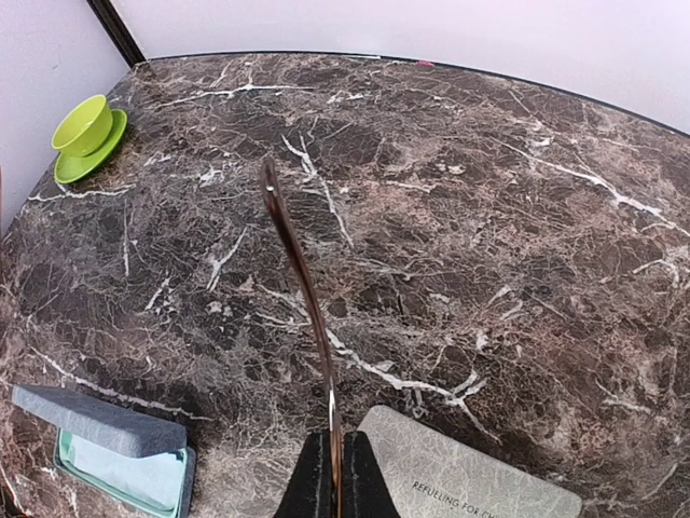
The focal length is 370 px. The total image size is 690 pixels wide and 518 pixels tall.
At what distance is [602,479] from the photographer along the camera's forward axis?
0.615 ft

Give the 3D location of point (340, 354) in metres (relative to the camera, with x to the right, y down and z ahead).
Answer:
(0.004, 0.072, 0.275)

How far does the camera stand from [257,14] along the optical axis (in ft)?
1.55

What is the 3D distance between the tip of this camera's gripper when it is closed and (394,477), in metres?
0.14

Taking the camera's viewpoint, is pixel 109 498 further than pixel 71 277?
No

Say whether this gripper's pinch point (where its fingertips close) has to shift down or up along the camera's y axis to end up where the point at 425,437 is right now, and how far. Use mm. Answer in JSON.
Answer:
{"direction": "down", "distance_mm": 57}

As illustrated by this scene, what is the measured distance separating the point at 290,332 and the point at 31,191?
567 mm

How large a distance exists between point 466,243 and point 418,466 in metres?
0.18

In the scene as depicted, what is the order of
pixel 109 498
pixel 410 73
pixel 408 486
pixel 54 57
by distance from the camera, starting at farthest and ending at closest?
pixel 54 57
pixel 410 73
pixel 109 498
pixel 408 486

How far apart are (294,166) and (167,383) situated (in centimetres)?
24.4

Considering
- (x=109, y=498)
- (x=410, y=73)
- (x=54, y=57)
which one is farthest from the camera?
(x=54, y=57)

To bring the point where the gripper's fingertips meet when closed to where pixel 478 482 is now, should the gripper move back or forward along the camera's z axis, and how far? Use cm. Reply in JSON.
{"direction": "forward", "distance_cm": 9.1}

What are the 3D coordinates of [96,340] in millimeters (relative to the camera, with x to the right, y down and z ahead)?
(-248, 84, 324)

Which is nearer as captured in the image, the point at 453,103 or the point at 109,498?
the point at 109,498

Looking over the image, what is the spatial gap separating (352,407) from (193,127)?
0.40 metres

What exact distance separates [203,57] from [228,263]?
0.43m

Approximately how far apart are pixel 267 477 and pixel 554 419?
21.5cm

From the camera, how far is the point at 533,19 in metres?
0.32

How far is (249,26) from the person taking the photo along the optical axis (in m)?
0.50

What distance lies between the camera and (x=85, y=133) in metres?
0.43

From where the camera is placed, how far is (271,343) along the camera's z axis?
0.29 m

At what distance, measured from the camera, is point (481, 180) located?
32.2 cm

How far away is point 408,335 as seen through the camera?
272 millimetres

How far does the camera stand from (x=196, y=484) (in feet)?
0.80

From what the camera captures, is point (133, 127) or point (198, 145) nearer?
point (198, 145)

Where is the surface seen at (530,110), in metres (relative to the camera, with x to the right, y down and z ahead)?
(0.221, -0.168, 0.353)

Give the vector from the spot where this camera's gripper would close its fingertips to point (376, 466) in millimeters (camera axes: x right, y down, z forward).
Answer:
(9, -6, -21)
